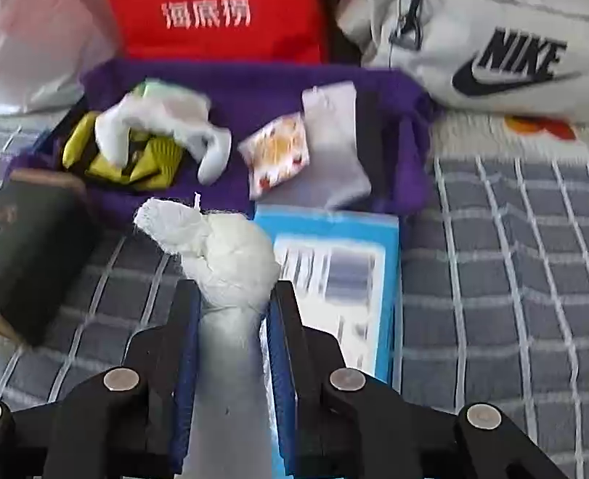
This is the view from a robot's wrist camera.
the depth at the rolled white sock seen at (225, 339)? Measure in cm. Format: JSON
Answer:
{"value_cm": 11.0}
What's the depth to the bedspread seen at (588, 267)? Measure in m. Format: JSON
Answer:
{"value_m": 0.301}
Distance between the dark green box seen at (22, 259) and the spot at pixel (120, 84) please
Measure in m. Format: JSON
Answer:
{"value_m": 0.271}
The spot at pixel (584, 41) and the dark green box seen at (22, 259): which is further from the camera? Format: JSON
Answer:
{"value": "spot at pixel (584, 41)"}
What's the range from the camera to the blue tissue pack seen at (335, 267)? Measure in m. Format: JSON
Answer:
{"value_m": 0.247}
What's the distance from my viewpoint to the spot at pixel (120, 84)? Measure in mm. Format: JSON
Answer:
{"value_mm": 451}
